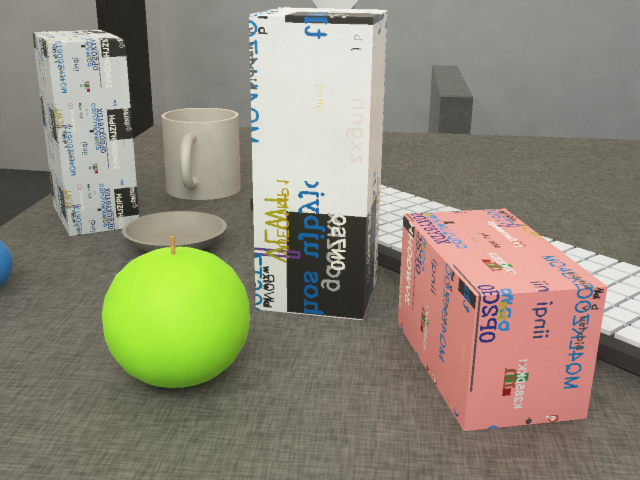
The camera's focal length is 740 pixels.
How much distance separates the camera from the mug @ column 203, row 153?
73.0 cm
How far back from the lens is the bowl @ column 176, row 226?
65.1 cm
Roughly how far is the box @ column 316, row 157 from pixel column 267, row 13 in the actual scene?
9.2 cm
